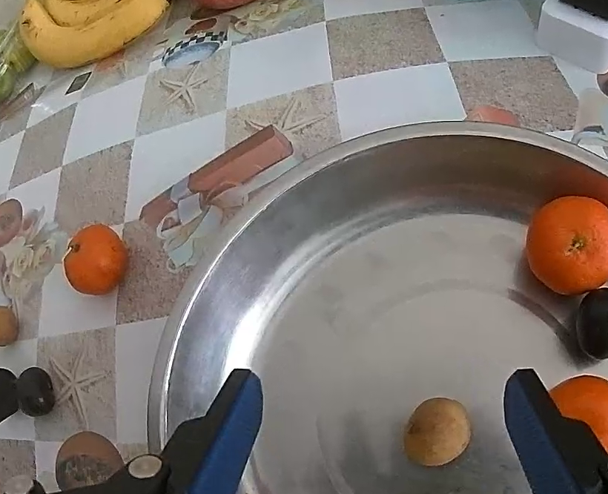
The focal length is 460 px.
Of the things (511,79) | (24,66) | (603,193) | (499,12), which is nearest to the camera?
(603,193)

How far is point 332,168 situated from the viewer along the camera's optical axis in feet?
0.621

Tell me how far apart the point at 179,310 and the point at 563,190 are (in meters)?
0.169

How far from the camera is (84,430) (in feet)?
0.682

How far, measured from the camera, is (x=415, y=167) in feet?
0.625

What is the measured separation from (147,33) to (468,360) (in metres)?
0.351

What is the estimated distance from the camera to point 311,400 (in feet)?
0.601

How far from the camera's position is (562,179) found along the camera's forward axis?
168mm

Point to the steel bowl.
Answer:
(308, 211)

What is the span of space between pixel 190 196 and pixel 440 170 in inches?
5.31

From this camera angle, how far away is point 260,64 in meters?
0.277

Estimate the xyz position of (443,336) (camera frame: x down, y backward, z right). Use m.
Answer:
(0.037, -0.179, 0.057)

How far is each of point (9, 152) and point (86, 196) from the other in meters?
0.138

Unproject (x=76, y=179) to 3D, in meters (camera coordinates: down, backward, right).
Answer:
(-0.047, -0.284, -0.159)

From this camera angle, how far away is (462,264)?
188 mm

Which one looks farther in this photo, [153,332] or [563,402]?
[153,332]

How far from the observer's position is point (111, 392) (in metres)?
0.212

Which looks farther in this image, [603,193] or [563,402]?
[603,193]
